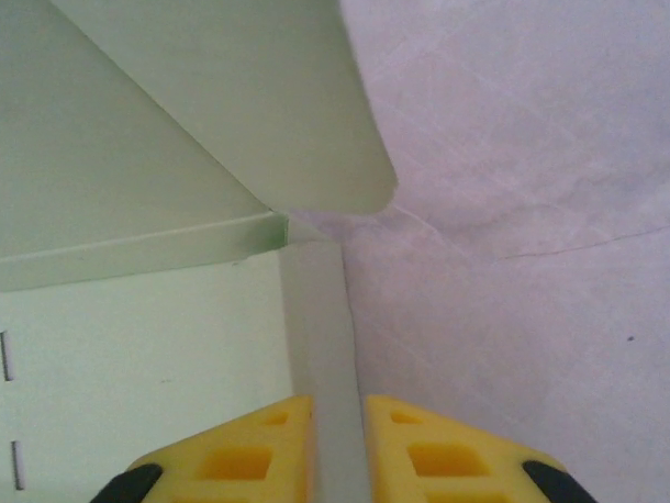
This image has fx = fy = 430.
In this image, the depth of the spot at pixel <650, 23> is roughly 4.6 inches.
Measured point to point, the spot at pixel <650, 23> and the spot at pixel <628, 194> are 1.8 inches apart.
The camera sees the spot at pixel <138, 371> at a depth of 6.3 inches.
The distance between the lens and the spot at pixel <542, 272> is 4.8 inches.
